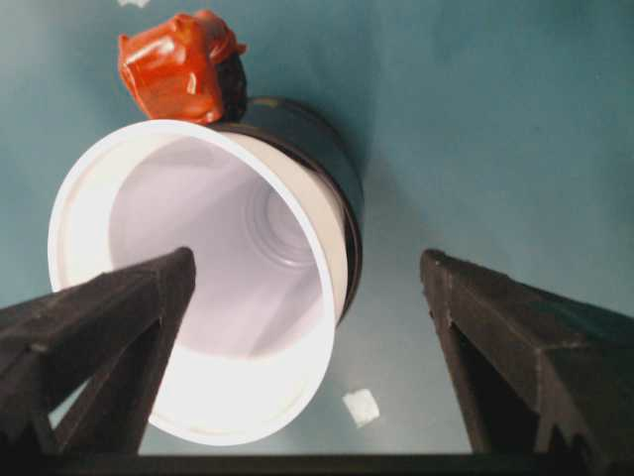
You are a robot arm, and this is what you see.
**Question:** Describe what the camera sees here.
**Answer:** A white cup sits tilted in a round black holder with a shiny red part at its side, on a dark teal surface. Dark gripper fingers reach in from the left and right edges, and a few small pale patches show on the surface.

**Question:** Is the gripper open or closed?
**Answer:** The gripper is open.

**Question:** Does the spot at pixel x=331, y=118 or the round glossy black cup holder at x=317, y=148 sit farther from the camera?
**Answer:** spot at pixel x=331, y=118

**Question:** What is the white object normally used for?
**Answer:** Holding drinks.

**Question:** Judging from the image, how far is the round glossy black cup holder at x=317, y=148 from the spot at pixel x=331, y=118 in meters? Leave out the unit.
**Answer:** 0.049

